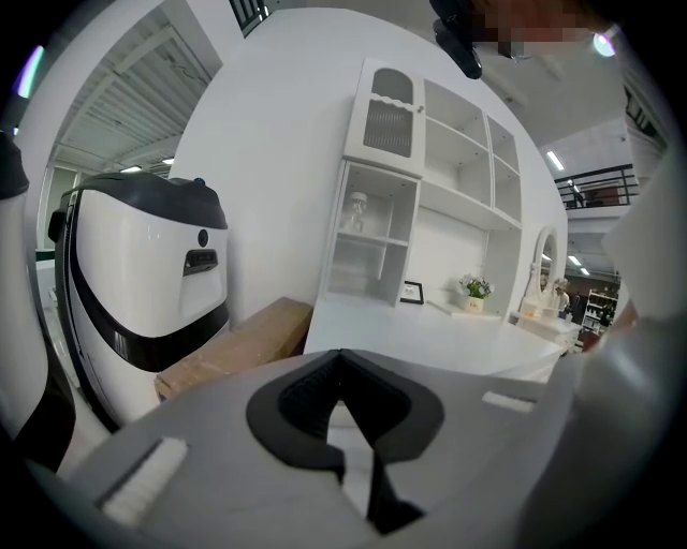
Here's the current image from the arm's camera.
the camera and the spot at (464,307) less than 130 cm apart?
yes
What's the camera depth reading for the spot at (254,298)?
78.7 cm
Quick check: how far is the spot at (443,315) from the spot at (464,307)?
22.0 cm
Of the spot at (419,152) and the spot at (279,172), which is a longer way from the camera?
the spot at (279,172)
Given the spot at (212,311) and the spot at (461,232), return the one closer to the camera.
the spot at (212,311)
Please report the distance between the lens and the spot at (443,315).
61.9 cm
